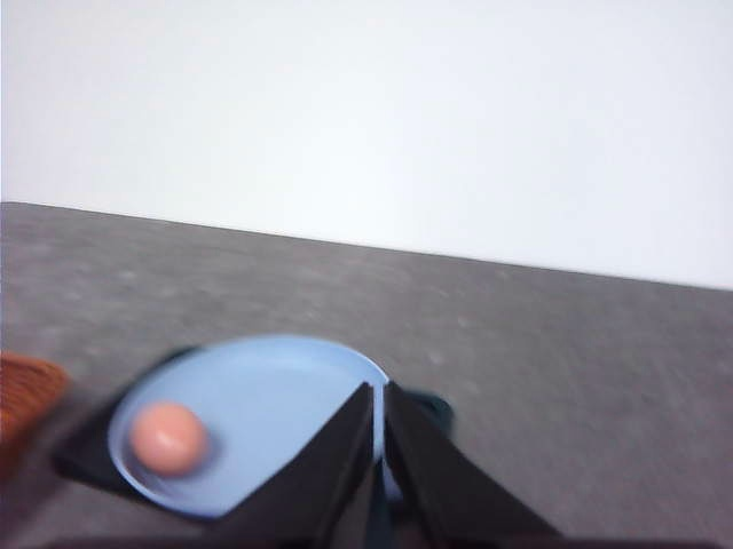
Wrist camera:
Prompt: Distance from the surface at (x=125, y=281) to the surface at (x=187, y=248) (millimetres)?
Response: 124

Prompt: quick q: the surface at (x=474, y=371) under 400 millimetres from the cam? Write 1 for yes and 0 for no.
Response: 0

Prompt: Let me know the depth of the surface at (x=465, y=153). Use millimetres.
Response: 702

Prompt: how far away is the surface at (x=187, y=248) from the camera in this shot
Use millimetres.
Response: 750

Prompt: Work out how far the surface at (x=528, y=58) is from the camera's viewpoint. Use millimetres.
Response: 637

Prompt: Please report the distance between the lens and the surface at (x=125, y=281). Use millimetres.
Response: 641

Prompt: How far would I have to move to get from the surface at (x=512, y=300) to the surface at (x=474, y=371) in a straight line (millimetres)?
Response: 172

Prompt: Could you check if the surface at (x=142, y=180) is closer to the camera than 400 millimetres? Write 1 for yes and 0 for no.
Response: 0

